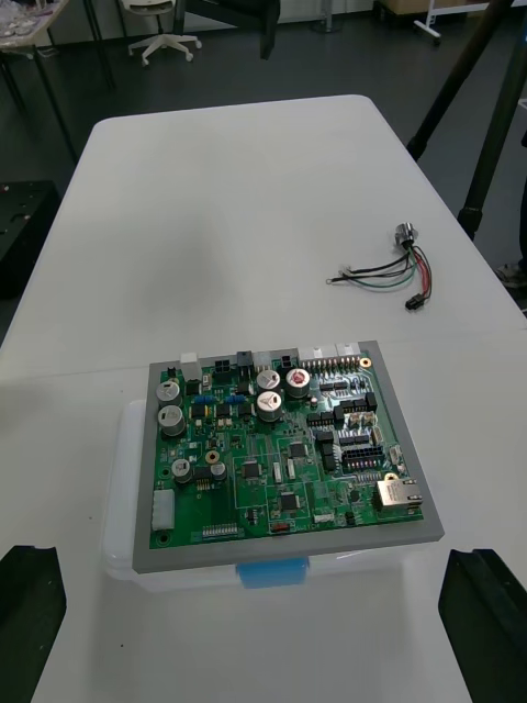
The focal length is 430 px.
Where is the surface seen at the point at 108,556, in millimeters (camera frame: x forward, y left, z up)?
(300, 105, -143)

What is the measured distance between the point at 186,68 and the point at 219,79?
1.589ft

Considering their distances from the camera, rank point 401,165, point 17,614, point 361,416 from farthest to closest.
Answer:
point 401,165 > point 361,416 > point 17,614

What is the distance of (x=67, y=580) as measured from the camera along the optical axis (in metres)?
0.39

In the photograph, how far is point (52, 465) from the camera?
1.529 feet

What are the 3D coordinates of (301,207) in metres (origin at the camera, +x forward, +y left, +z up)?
(0.789, -0.080, 0.267)

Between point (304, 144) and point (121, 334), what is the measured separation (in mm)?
648

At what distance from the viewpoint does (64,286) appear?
674 millimetres

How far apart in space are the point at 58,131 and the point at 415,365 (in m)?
3.38

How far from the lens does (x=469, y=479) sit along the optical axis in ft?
1.41

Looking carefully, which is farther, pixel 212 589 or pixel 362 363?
pixel 212 589

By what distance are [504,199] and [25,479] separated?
2.40 metres

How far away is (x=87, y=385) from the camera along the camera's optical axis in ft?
1.76

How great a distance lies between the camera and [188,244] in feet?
2.40

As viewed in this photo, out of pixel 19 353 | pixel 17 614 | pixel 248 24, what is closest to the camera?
pixel 17 614

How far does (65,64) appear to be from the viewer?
164.27 inches

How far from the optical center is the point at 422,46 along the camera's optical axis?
3884 mm

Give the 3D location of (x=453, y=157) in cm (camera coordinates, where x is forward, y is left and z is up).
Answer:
(247.4, -113.6, 112.9)

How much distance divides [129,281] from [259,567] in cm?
50.0

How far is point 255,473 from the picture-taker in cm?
29.1

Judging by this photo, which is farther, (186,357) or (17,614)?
(186,357)

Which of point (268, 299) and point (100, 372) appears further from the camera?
point (268, 299)

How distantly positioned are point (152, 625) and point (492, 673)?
1.170 ft
